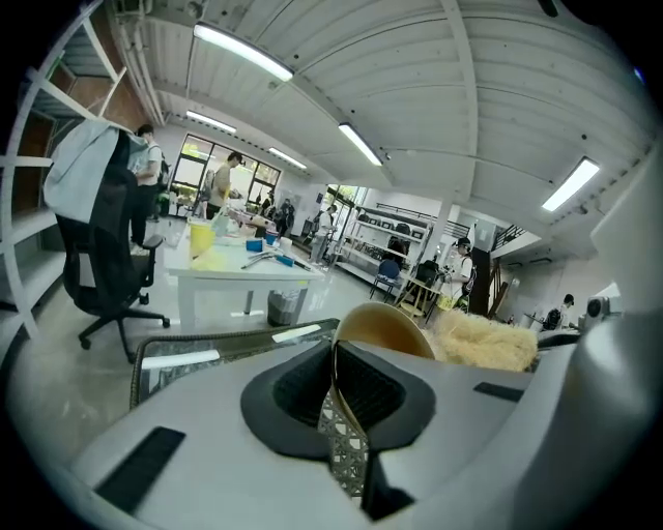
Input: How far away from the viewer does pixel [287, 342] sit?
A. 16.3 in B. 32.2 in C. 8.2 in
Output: A.
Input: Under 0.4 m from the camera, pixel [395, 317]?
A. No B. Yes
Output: B.
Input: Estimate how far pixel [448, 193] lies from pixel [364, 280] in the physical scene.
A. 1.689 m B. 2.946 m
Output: B.
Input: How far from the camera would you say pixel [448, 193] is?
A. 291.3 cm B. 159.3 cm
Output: A.
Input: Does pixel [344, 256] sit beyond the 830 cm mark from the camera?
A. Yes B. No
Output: B.
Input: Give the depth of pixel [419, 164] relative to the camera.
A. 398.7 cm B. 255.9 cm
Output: B.
